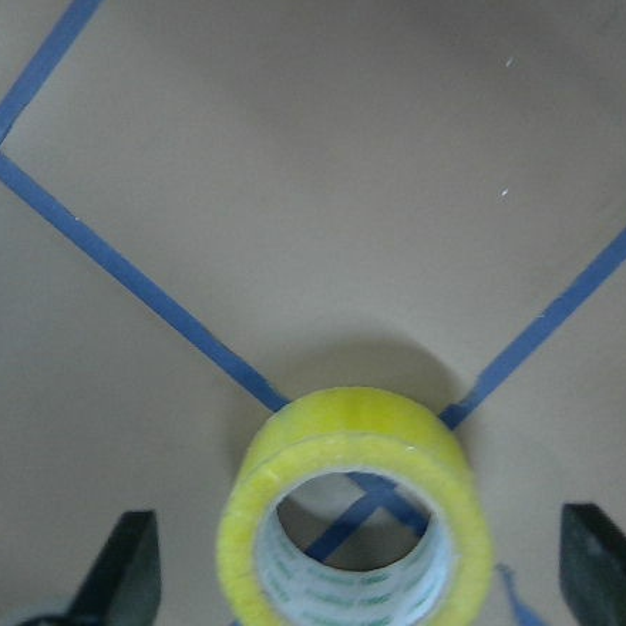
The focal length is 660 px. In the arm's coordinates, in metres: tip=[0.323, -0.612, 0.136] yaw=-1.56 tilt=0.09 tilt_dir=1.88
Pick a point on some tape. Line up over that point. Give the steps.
Tape: at (346, 430)
Where the gripper would land: (360, 366)
Offset right in the picture ≈ -0.006 m
Offset up in the picture ≈ -0.014 m
Picture right, in the arm's axes = (cos(yaw), sin(yaw)) = (cos(-1.56), sin(-1.56)) = (0.011, -1.000)
Picture up, in the arm's axes = (-sin(yaw), cos(yaw)) = (1.000, 0.011)
Move = offset right × picture right + offset up × picture up = -0.006 × (0.011, -1.000) + (-0.014) × (1.000, 0.011) = (-0.014, 0.006) m
Goal = tip + move = (0.323, -0.612) + (-0.014, 0.006) = (0.309, -0.606) m
Length of the move = √((-0.014)² + 0.006²) = 0.015 m
Already lined up (within 0.02 m)? 0.015 < 0.02, so yes
